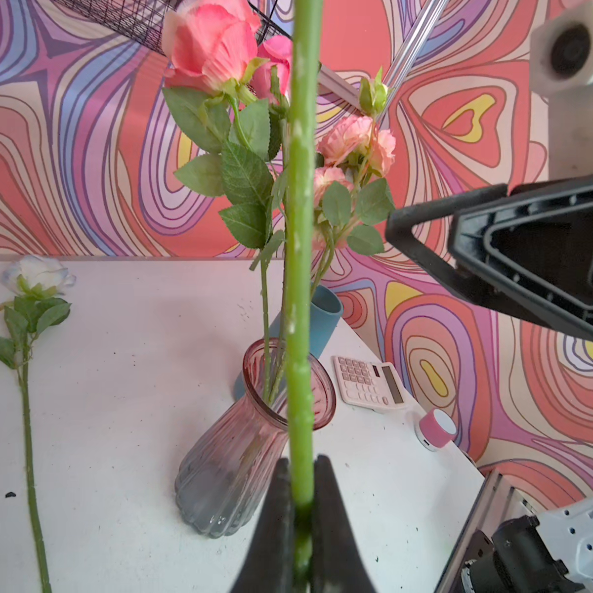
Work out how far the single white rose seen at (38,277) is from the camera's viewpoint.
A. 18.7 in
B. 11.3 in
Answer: A. 18.7 in
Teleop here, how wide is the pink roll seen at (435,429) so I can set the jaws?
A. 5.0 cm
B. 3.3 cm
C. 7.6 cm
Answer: C. 7.6 cm
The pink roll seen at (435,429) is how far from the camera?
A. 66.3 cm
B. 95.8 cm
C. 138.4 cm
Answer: A. 66.3 cm
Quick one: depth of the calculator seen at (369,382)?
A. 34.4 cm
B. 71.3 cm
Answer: B. 71.3 cm
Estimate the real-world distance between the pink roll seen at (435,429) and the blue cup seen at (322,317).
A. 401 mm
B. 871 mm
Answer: A. 401 mm
